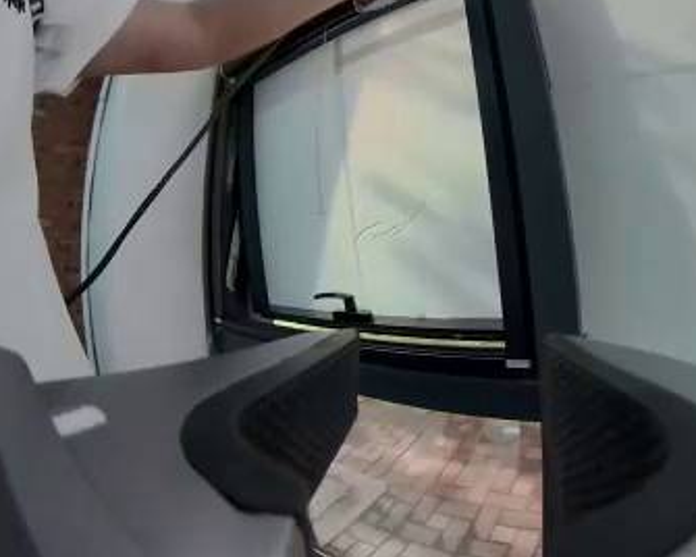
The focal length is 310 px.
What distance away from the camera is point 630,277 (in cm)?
34.0

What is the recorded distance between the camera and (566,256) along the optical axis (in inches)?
12.78

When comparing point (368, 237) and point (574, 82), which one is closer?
point (574, 82)

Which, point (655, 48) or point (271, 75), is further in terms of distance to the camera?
point (271, 75)

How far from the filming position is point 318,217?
778 millimetres

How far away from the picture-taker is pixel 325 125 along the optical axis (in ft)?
2.341

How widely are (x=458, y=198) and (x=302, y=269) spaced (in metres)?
0.464

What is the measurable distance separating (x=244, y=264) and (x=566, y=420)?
0.938 metres

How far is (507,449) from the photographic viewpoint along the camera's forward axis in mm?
1300

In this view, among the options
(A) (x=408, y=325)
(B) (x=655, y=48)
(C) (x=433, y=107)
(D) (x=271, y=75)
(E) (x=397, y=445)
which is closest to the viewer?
(B) (x=655, y=48)

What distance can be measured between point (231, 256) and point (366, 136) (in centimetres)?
50.9

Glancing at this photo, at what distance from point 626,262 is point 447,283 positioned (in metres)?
0.321

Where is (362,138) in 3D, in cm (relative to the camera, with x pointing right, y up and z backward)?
(1.9, 30.0, -64.7)

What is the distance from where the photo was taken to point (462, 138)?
49.5cm

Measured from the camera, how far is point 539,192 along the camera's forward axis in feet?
1.091

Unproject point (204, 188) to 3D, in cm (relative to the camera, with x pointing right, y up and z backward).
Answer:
(-41.7, 23.3, -89.6)

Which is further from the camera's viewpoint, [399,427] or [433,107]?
[399,427]

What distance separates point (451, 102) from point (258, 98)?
0.646 meters

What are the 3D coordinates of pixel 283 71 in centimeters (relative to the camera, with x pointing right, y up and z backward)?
(-21.9, 55.6, -79.0)

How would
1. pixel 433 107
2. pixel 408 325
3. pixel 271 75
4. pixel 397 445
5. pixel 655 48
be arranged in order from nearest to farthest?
pixel 655 48
pixel 433 107
pixel 408 325
pixel 271 75
pixel 397 445

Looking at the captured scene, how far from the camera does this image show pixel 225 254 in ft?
2.948

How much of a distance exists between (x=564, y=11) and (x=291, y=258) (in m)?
0.838

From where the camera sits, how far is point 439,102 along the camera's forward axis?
1.668 feet
